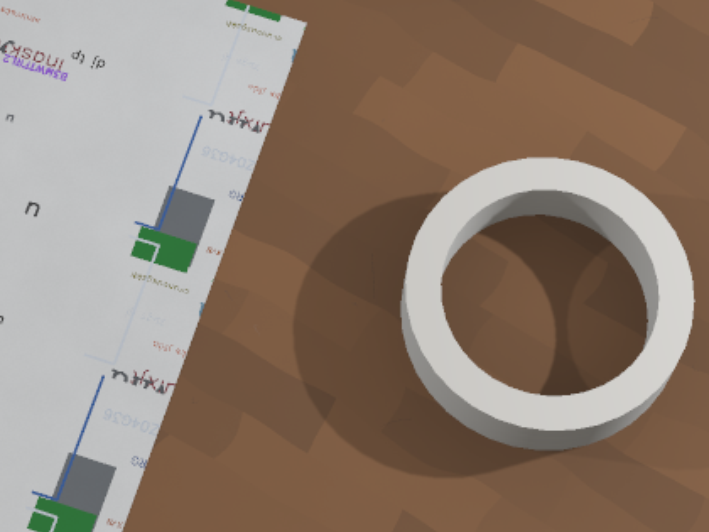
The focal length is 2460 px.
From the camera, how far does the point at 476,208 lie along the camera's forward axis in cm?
86.3

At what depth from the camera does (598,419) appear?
83.9cm

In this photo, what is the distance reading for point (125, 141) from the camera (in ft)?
2.925

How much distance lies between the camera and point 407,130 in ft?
2.949

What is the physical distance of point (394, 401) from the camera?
33.96 inches

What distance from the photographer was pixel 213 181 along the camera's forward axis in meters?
0.888

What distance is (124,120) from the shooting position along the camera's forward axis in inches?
35.21

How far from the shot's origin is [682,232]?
89.0 cm
